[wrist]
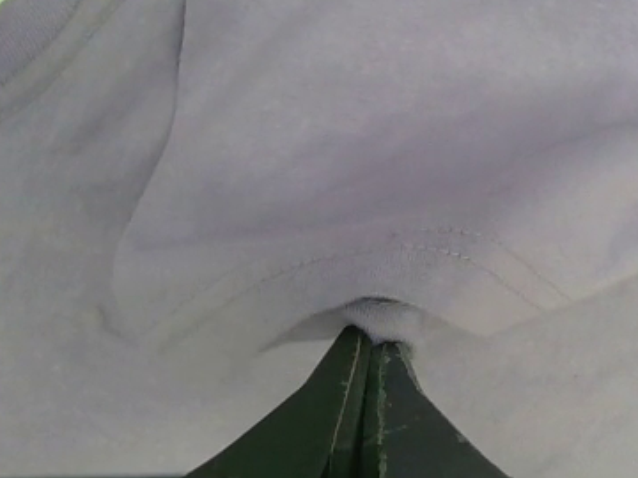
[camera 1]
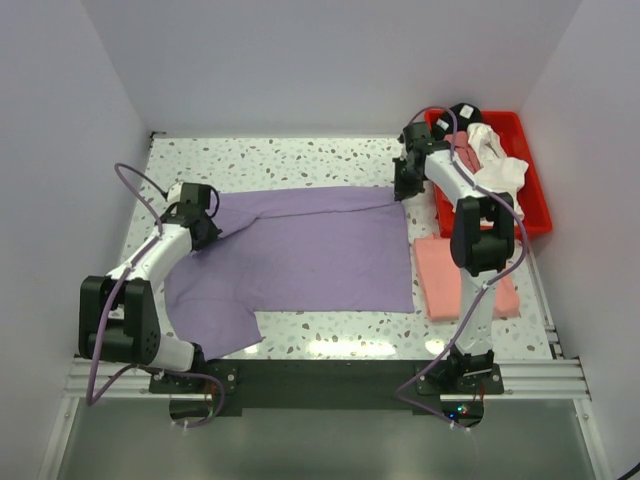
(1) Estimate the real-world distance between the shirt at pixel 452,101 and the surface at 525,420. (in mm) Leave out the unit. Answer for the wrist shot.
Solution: 111
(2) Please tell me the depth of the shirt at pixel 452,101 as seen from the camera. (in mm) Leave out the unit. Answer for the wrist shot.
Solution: 204
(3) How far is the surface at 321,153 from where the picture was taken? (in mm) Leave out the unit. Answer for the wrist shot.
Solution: 205
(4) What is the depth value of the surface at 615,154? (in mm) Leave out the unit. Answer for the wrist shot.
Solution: 201
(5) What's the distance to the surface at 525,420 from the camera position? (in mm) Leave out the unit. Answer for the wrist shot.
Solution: 230
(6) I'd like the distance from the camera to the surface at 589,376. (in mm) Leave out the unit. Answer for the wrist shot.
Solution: 227
